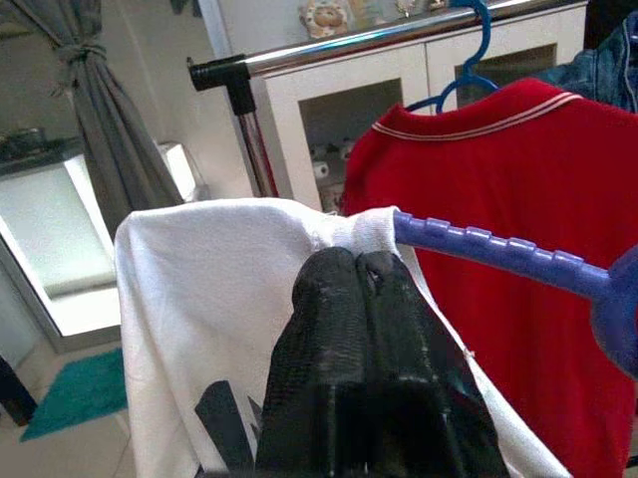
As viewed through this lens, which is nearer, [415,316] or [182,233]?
[415,316]

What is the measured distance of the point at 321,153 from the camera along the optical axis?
3.387ft

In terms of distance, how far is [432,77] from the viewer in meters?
0.919

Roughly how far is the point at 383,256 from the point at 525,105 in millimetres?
357

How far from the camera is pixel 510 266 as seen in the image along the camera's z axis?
0.100 metres

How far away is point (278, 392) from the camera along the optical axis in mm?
62

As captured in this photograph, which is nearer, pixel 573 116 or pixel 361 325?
pixel 361 325

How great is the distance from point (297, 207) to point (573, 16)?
1052mm

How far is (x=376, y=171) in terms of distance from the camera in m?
0.524

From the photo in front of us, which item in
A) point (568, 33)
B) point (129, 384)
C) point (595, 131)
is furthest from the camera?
point (568, 33)

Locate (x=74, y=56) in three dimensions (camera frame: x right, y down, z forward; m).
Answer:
(-0.653, -0.472, 1.044)

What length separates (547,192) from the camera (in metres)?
0.389

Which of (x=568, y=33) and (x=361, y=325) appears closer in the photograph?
(x=361, y=325)

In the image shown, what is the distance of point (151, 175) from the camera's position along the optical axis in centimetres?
115.7

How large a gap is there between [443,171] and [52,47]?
1096mm

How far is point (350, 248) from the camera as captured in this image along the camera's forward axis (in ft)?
0.317

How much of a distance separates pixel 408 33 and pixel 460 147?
0.127 metres

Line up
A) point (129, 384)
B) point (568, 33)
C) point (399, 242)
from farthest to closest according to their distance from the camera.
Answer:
point (568, 33)
point (129, 384)
point (399, 242)

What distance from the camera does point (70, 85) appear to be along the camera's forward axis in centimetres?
106.3

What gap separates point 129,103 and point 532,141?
3.479 feet

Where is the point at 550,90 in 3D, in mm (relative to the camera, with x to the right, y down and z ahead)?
(199, -132, 362)

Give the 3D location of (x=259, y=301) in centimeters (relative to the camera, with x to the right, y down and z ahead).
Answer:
(-2.1, 2.0, 13.1)

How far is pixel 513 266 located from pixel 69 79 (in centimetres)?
127.5
